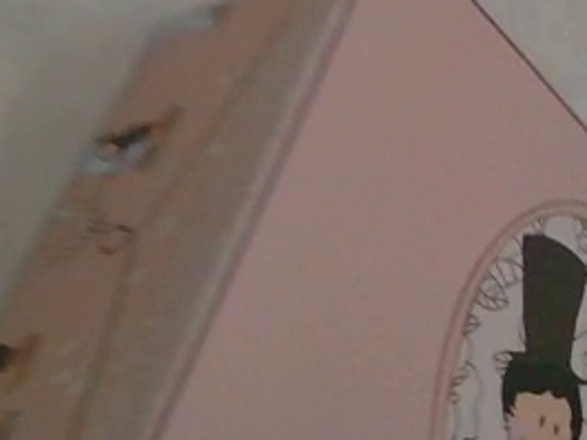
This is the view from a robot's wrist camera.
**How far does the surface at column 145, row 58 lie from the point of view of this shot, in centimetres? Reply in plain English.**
Roughly 24 cm from the viewpoint.

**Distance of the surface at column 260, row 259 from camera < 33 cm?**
Yep.

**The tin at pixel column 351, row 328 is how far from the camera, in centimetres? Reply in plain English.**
Around 17 cm.

